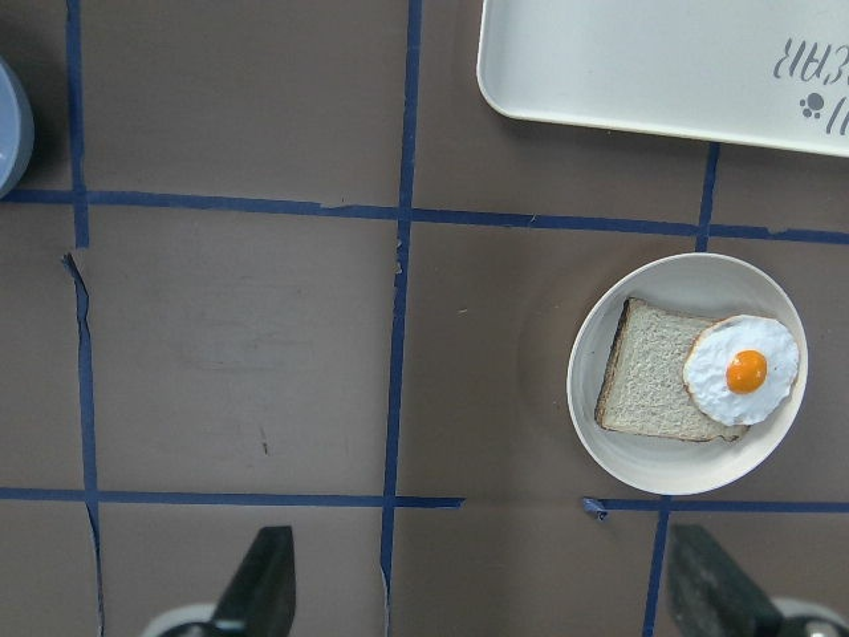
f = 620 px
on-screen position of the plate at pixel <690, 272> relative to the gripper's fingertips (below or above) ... above
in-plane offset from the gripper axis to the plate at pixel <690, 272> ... right 8 inches, up 2 inches
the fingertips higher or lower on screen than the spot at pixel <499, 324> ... lower
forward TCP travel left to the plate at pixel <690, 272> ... 13 inches
